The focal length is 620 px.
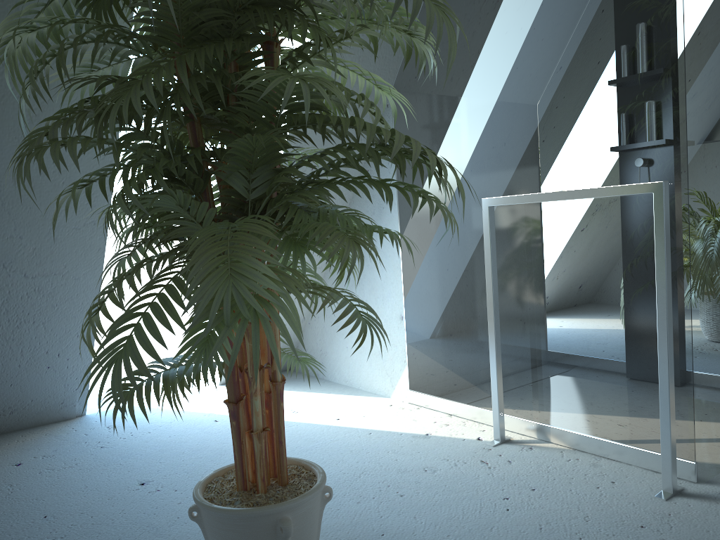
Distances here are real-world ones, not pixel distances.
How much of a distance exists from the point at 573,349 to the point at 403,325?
849mm

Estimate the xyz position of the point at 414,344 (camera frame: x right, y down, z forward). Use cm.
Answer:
(24, 32, 269)

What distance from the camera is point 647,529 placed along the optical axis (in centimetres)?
154

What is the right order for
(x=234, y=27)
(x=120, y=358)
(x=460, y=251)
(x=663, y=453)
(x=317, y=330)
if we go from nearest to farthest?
(x=120, y=358) < (x=234, y=27) < (x=663, y=453) < (x=460, y=251) < (x=317, y=330)

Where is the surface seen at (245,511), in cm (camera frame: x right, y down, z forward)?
(-22, 47, 121)

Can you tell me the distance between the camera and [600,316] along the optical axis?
197 cm

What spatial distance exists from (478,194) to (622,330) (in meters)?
0.72

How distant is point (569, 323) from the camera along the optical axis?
6.79 ft

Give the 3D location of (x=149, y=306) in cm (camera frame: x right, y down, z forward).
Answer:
(-37, 6, 111)

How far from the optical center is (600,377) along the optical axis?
6.55 feet

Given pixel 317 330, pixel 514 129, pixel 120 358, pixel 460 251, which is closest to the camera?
pixel 120 358

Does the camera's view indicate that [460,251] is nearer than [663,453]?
No

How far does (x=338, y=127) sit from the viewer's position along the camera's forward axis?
1.21 metres

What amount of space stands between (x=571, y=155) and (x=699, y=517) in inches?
43.2

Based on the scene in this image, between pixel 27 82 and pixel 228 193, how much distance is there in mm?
404

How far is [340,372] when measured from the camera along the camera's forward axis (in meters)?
3.16

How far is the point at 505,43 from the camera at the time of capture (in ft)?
7.11

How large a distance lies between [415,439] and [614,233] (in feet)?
3.30

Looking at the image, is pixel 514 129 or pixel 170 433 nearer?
pixel 514 129

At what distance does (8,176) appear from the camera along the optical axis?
6.61 ft

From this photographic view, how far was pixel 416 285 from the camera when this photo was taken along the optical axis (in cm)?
264

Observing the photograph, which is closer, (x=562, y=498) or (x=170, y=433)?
(x=562, y=498)

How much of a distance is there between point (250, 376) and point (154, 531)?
0.74 meters
